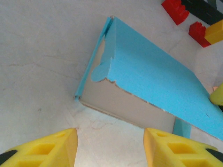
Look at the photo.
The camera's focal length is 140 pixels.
Find the gripper-frame vertical offset from the pointing axis to the red bricks seen at x=176, y=7. Use inches. Reply in plain English.

Offset is 3.7 in up.

Estimate depth: the red bricks seen at x=176, y=7. Use inches. Reply in plain English.

Approximately 12.1 in.

how much left or right till im lined up with the red bricks seen at x=176, y=7
Use inches. Reply in plain English.

Best guess: 6.0 in right.

